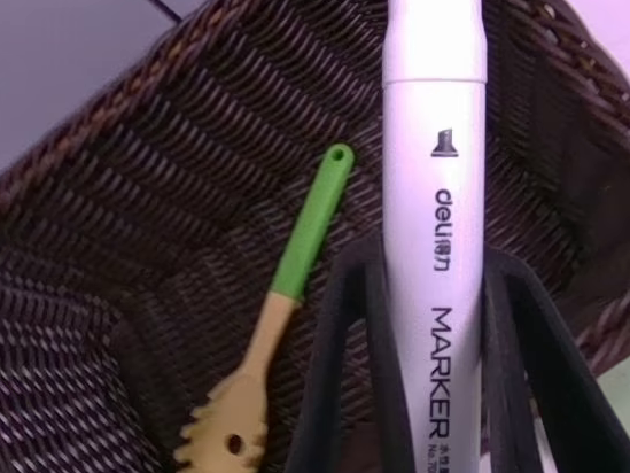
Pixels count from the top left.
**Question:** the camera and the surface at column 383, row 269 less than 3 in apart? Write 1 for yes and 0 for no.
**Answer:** 0

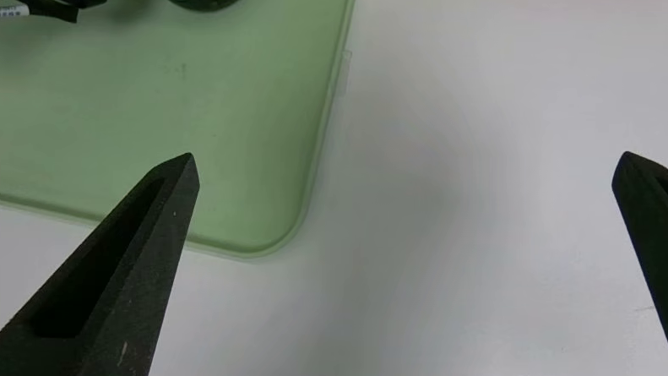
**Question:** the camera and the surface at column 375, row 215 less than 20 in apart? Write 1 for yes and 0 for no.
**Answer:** 1

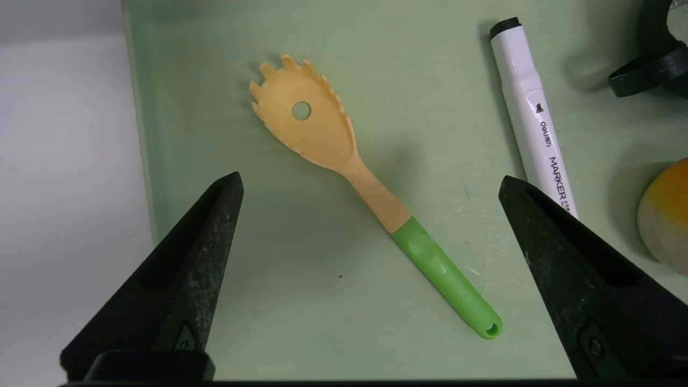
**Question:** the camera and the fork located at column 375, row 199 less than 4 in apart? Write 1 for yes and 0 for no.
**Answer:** 0

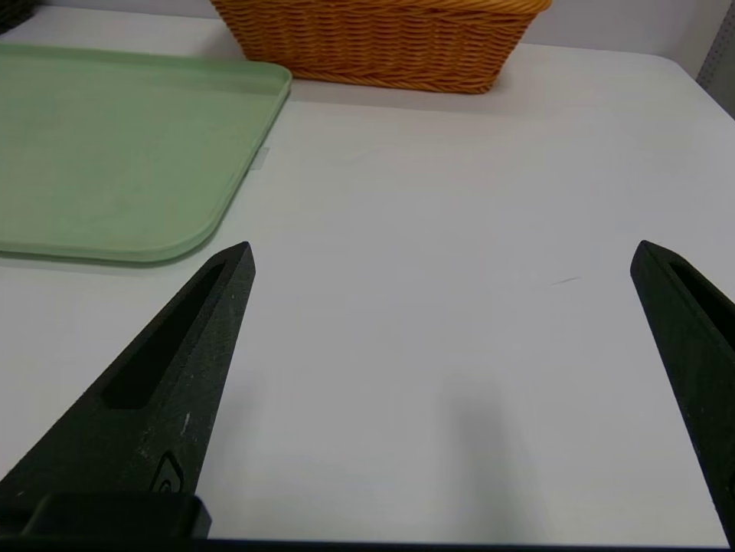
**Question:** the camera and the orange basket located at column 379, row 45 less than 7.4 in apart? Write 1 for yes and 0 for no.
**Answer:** 0

